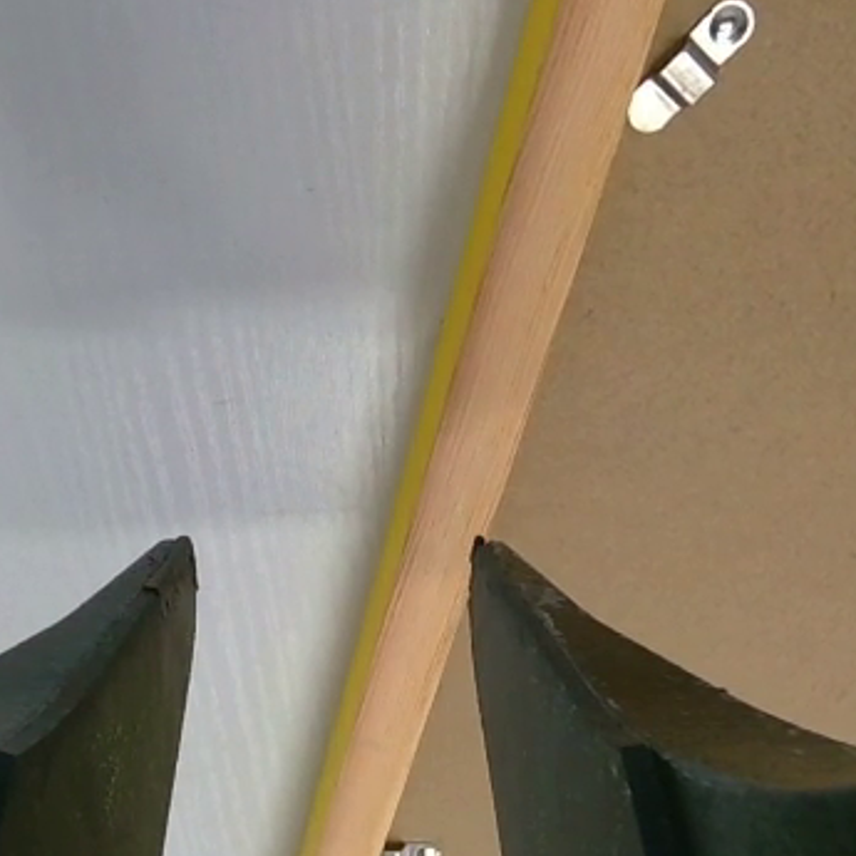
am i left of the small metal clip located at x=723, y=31 yep
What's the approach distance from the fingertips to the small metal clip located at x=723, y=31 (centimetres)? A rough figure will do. 7 centimetres
